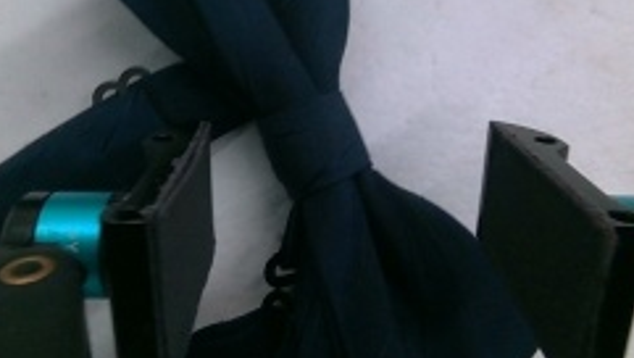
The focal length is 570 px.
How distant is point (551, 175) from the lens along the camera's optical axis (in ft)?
0.255

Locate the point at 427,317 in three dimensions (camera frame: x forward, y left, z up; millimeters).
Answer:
(98, -18, -23)

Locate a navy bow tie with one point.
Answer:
(314, 148)

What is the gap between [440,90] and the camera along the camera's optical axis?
13.0 centimetres

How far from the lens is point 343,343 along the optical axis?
9.8 centimetres

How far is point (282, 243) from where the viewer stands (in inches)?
4.62

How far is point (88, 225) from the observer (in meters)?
0.068

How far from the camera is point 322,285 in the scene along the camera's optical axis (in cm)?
9.2

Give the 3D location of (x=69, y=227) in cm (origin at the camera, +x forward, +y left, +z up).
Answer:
(6.8, 3.0, -0.6)

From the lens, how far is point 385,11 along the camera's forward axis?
130 mm

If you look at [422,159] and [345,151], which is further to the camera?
[422,159]

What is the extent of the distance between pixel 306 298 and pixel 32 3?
3.33 inches

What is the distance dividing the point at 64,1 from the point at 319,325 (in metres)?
0.085

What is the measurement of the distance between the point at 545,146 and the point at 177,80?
61mm

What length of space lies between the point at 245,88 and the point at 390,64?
1.84 inches

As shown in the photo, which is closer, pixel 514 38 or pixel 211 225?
pixel 211 225

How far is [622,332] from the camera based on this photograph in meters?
0.070
